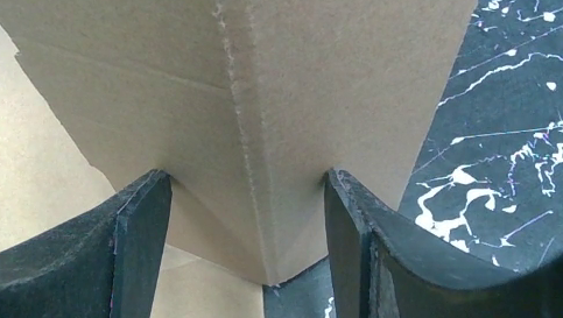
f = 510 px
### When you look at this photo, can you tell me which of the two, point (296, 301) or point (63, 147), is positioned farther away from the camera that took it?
point (63, 147)

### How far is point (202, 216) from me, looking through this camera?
6.6 inches

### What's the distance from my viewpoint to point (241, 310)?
8.4 inches

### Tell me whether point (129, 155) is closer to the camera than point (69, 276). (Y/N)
N

